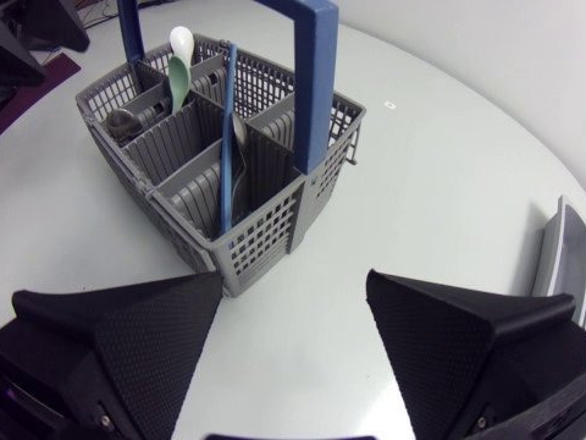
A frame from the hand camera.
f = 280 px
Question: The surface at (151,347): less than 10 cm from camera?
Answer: Yes.

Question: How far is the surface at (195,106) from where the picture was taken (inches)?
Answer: 7.6 in.

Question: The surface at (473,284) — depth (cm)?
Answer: 25.1 cm.

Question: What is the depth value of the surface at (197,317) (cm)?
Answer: 8.8 cm.

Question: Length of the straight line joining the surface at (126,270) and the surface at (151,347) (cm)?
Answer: 21.0 cm.

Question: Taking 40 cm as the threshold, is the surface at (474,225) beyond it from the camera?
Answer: No.

